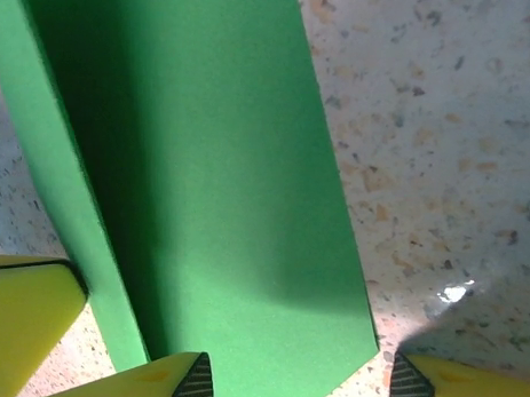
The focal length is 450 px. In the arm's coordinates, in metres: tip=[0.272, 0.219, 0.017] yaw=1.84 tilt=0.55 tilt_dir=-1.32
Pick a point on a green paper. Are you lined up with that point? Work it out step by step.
Green paper: pixel (173, 52)
Spot straight below the gripper: (324, 346)
Offset right in the picture ≈ -0.034 m
Offset up in the picture ≈ 0.061 m
Picture right, in the arm's axes = (cos(yaw), sin(yaw)) = (cos(1.84), sin(1.84)) = (-0.266, 0.964)
Picture up, in the arm's axes = (-sin(yaw), cos(yaw)) = (-0.964, -0.266)
Move = offset right × picture right + offset up × picture up = -0.034 × (-0.266, 0.964) + 0.061 × (-0.964, -0.266) = (-0.050, -0.049) m
Target = tip + move = (0.272, 0.219) + (-0.050, -0.049) = (0.222, 0.170) m
Distance to move = √((-0.050)² + (-0.049)²) = 0.070 m
Lined up (within 0.02 m)? 0.070 ≥ 0.02, so no
